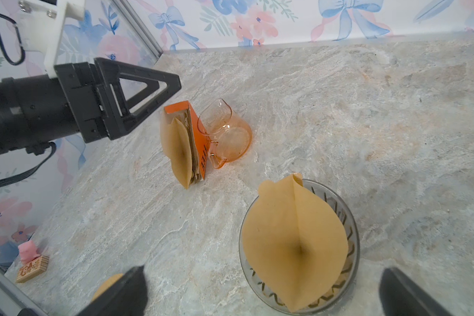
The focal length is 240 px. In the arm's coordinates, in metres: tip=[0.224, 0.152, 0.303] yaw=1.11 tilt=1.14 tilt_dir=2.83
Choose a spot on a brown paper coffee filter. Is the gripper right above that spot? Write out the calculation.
Brown paper coffee filter: pixel (295, 245)
Going straight down, the gripper lands at: (310, 307)
Error right in the picture ~ -0.019 m
Error up in the picture ~ 0.061 m
Picture right, in the arm's axes = (cos(yaw), sin(yaw)) = (cos(1.11), sin(1.11)) = (0.445, 0.896)
Picture up, in the arm's axes = (-sin(yaw), cos(yaw)) = (-0.896, 0.445)
Move = error right * picture right + error up * picture up = -0.019 * (0.445, 0.896) + 0.061 * (-0.896, 0.445) = (-0.063, 0.010) m
Goal = tip + move = (0.224, 0.152) + (-0.063, 0.010) = (0.161, 0.162) m
Length of the move = sqrt((-0.063)**2 + 0.010**2) = 0.064 m
Lined up (within 0.02 m)? 0.064 >= 0.02, so no
